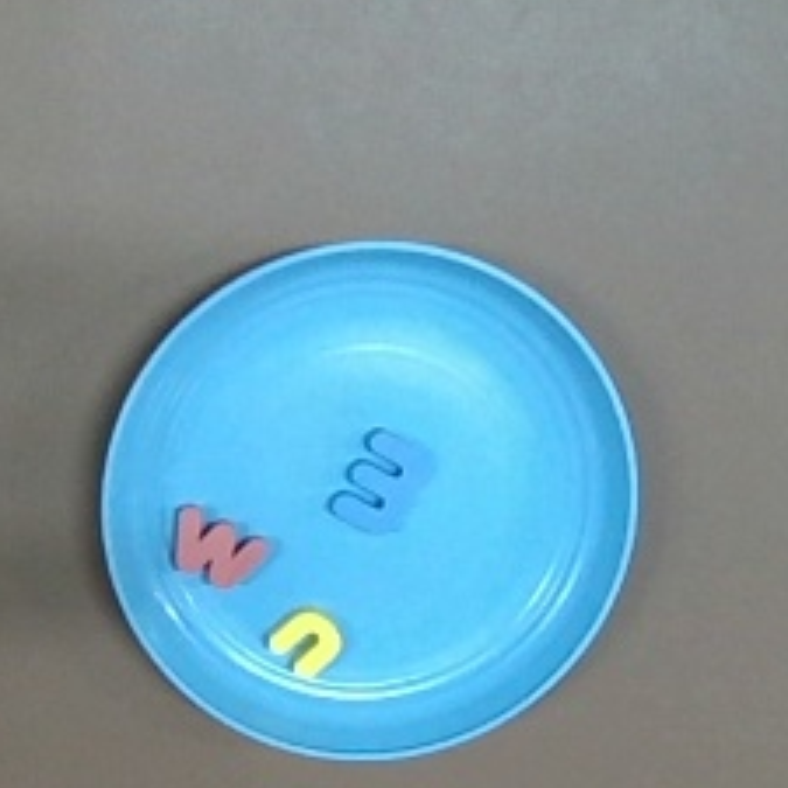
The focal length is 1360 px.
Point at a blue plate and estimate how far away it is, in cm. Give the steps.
Location: (495, 390)
Edge pixels: (103, 502), (639, 502)
Apparent span = 639 − 103 = 536 px
True span ≈ 19.7 cm
Distance from the camera = focal length × true span ÷ apparent span = 1360 × 19.7 ÷ 536 = 50.0 cm
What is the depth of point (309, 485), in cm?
50.8
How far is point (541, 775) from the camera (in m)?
0.565
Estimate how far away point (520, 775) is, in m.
0.564
